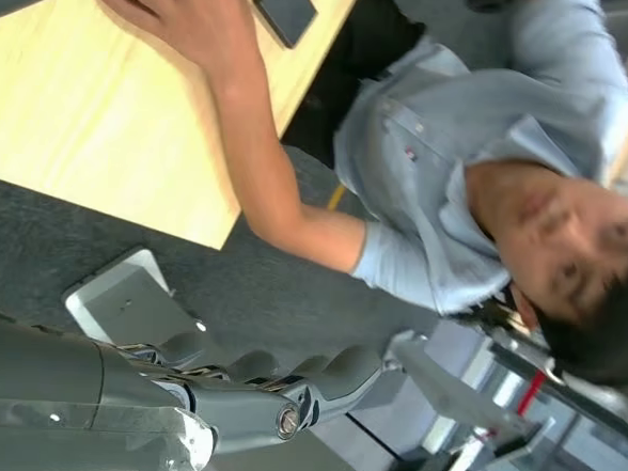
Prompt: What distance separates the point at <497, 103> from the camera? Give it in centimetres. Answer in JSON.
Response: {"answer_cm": 54.3}

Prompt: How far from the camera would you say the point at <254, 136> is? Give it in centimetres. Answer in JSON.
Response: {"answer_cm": 44.0}

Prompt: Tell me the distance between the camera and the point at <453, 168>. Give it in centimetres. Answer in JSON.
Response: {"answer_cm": 54.7}

